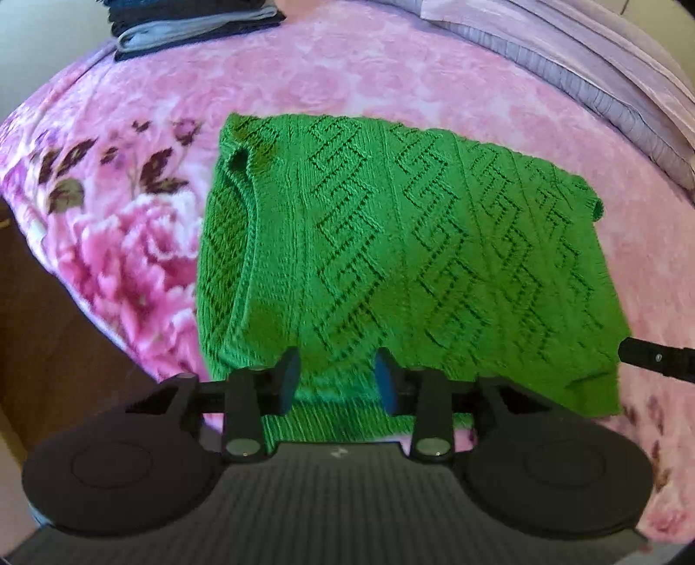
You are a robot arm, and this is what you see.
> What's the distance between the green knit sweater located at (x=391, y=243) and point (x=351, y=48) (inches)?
16.8 inches
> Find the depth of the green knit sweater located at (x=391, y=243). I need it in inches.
8.6 inches
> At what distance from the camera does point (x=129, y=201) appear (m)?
0.248 meters
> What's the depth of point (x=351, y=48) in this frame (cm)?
45.0 centimeters
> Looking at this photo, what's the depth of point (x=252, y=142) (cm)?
24.7 centimeters
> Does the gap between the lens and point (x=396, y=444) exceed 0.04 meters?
Yes
